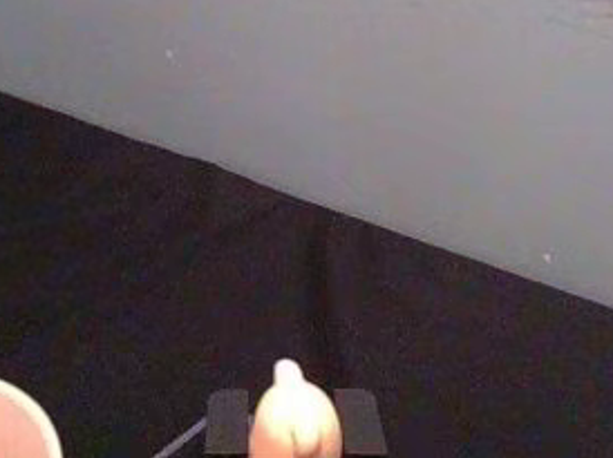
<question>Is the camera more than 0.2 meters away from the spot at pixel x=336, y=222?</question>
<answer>yep</answer>
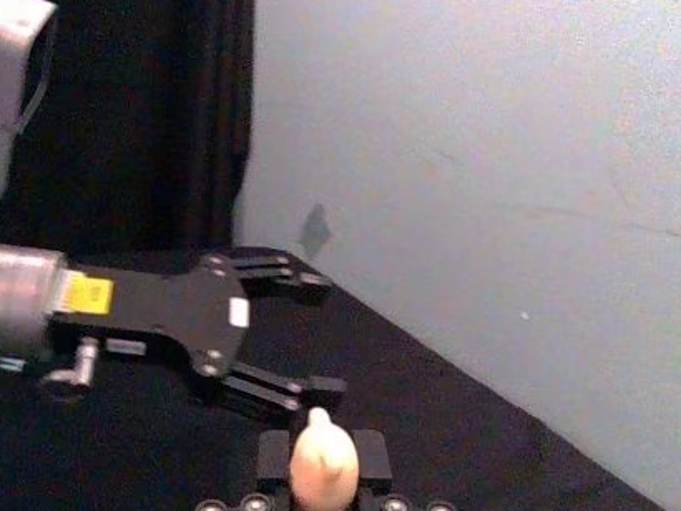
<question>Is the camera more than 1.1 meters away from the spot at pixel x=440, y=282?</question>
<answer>nope</answer>
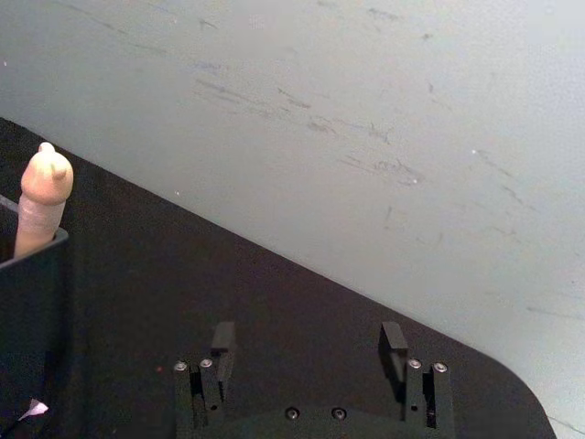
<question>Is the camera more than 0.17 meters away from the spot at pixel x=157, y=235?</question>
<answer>yep</answer>
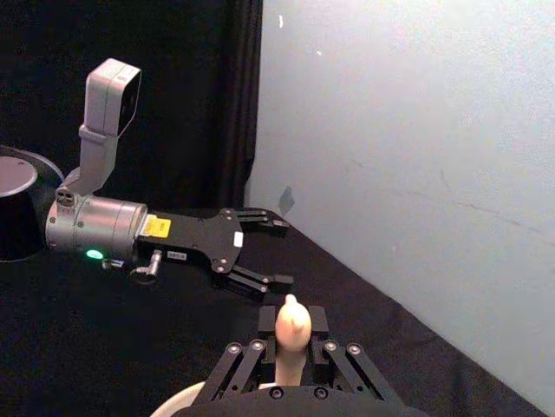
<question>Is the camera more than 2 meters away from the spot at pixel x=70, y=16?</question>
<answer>nope</answer>
